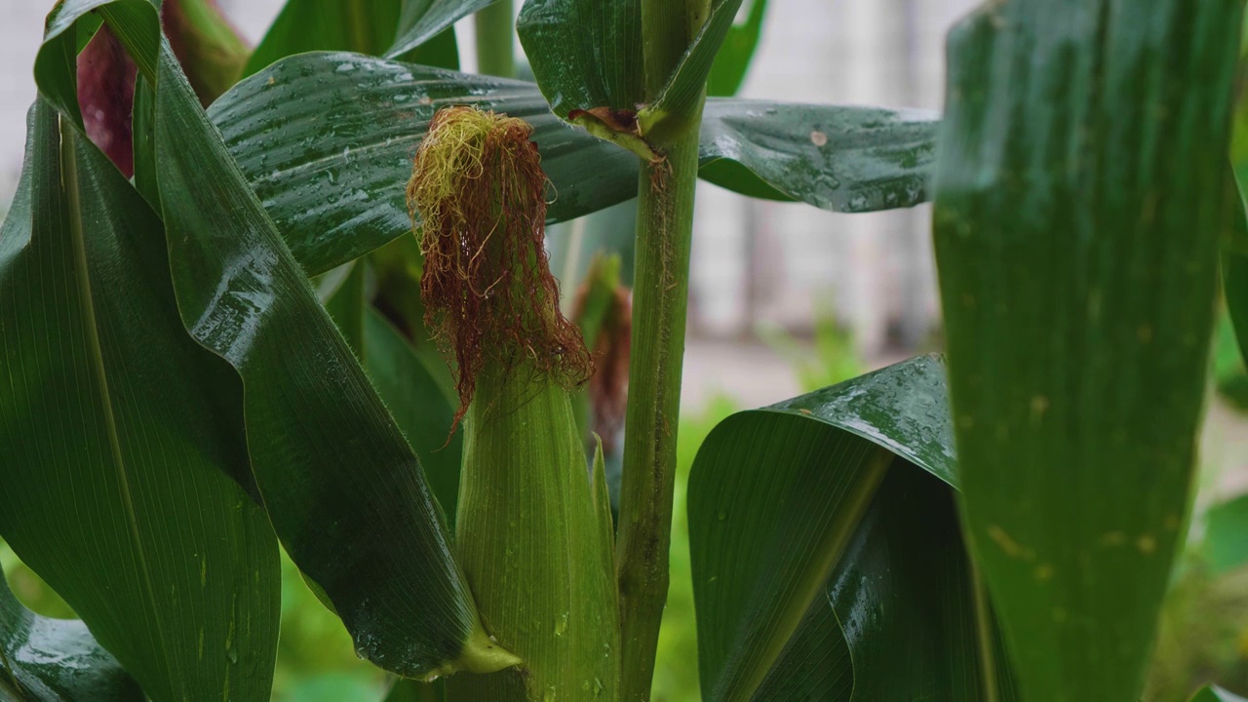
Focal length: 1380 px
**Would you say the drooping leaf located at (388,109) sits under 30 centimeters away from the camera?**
No.

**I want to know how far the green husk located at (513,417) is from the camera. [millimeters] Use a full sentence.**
From where the picture was taken, the green husk located at (513,417) is about 498 millimeters away.

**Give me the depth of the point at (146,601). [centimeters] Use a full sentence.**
The point at (146,601) is at a depth of 52.2 centimeters.

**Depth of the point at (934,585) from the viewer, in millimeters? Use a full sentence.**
The point at (934,585) appears at a camera distance of 550 millimeters.

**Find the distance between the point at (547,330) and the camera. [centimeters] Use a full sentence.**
From where the picture was taken, the point at (547,330) is about 50.7 centimeters away.

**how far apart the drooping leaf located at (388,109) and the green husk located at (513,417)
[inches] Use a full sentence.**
From the drooping leaf located at (388,109) to the green husk located at (513,417) it is 5.7 inches.

